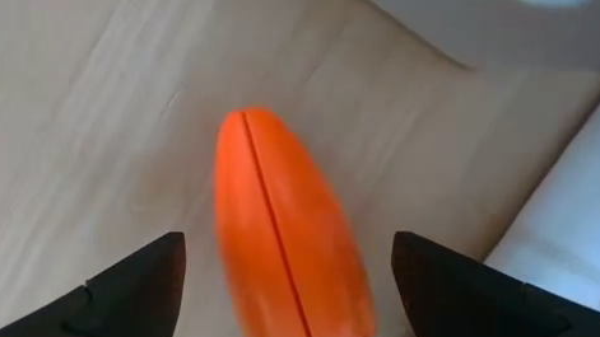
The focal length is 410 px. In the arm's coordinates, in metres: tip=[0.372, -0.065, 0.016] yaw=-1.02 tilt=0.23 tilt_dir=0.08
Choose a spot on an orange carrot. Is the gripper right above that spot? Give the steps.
Orange carrot: pixel (278, 191)
Going straight down, the gripper lands at: (293, 254)
Gap right in the image ≈ -0.005 m
Gap up in the image ≈ 0.017 m
Image right, in the arm's axes = (cos(yaw), sin(yaw)) = (cos(-1.02), sin(-1.02)) = (0.523, -0.852)
Image up, in the arm's axes = (-sin(yaw), cos(yaw)) = (0.852, 0.523)
Move = gap right × image right + gap up × image up = -0.005 × (0.523, -0.852) + 0.017 × (0.852, 0.523) = (0.012, 0.013) m
Target = tip + move = (0.372, -0.065) + (0.012, 0.013) = (0.384, -0.052) m
Length of the move = √(0.012² + 0.013²) = 0.018 m
Lined up (within 0.02 m)? 0.018 < 0.02, so yes
